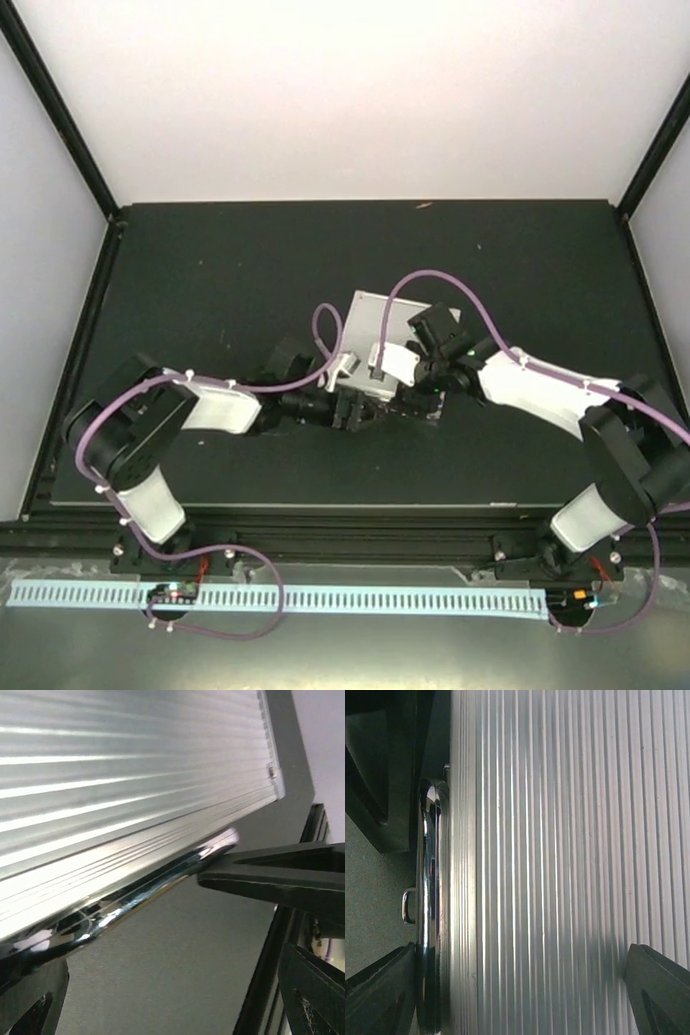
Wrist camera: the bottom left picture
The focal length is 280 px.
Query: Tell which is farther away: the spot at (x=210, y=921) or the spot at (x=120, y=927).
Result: The spot at (x=210, y=921)
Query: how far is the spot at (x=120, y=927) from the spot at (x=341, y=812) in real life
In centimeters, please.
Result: 61.5 cm
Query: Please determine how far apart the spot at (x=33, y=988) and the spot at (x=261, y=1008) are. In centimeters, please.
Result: 23.8 cm
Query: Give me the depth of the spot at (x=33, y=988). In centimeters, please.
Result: 7.4 cm
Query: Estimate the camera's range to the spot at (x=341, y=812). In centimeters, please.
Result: 59.5 cm
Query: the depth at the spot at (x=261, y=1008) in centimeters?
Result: 25.4 cm
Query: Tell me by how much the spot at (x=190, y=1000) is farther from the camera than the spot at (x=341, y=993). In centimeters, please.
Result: 11.0 cm
